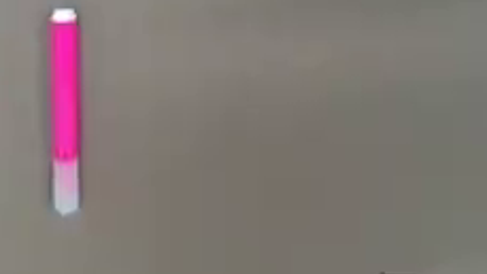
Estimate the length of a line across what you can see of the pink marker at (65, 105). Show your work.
True span ≈ 13.4 cm
Edge pixels: (64, 9), (67, 213)
Span in pixels = √((67 - 64)² + (213 - 9)²) = 204 px
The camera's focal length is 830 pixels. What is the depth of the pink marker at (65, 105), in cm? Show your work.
Depth = focal length · true span / span in pixels = 830 · 13.4 / 204 = 54.5 cm
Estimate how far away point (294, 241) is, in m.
0.56
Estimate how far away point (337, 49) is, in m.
0.53
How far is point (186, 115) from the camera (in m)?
0.53
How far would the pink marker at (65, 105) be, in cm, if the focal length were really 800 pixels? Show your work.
Depth = focal length · true span / span in pixels = 800 · 13.4 / 204 = 52.5 cm
